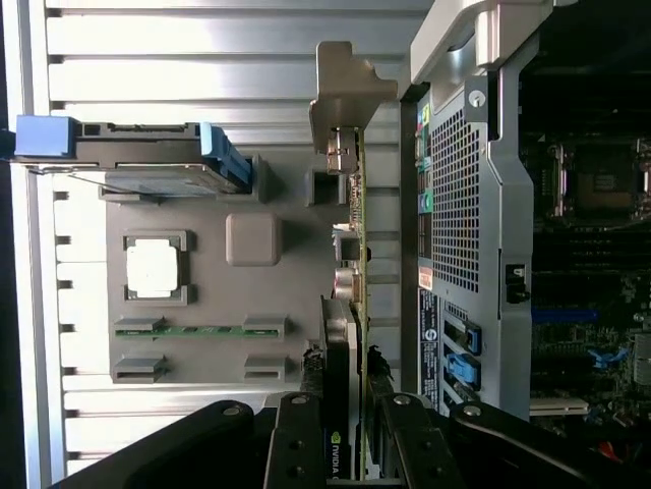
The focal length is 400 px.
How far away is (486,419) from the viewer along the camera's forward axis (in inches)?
3.79

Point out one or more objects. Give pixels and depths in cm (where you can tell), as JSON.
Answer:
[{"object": "grey holder", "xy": [185, 295], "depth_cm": 34.2}, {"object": "narrow memory stick", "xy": [194, 328], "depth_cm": 34.6}, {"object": "open computer case", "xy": [478, 173], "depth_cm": 22.3}, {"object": "hard drive", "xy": [154, 173], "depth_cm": 21.9}, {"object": "silver bracket", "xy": [346, 92]}, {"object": "square processor chip", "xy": [154, 271], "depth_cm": 33.8}]

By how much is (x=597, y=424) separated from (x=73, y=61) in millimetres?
570

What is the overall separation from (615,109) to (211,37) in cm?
36.2

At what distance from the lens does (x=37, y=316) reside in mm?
363

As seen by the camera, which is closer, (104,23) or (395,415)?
(395,415)

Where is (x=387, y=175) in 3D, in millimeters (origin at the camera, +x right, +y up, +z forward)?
(57, 67, 364)

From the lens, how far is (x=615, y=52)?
0.997 ft

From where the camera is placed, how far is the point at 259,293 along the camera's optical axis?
359 millimetres

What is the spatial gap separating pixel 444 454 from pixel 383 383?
1.89 inches

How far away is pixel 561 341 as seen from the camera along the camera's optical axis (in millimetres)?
356

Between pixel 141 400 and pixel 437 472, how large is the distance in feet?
1.186

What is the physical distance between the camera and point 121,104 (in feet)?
1.170

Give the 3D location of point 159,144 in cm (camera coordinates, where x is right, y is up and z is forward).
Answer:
(-8.5, 5.4, 20.4)

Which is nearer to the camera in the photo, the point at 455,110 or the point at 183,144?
the point at 183,144

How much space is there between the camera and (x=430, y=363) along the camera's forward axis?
35.5 centimetres

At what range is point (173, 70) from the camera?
356 millimetres
